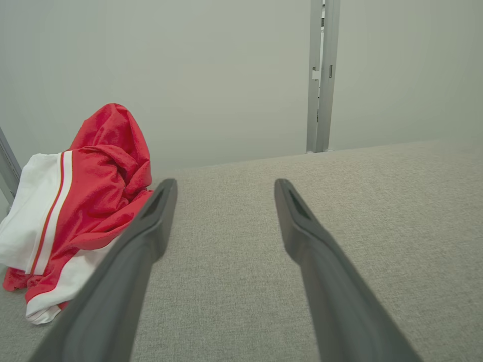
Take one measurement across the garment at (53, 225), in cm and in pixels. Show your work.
Physical span ≈ 27.4 cm
Opposite edges: (4, 289), (135, 119)
Span in pixels = sqrt((135 - 4)^2 + (289 - 119)^2) = 215 px
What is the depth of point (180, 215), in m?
0.354
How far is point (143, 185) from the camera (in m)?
0.356
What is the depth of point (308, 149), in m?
0.800
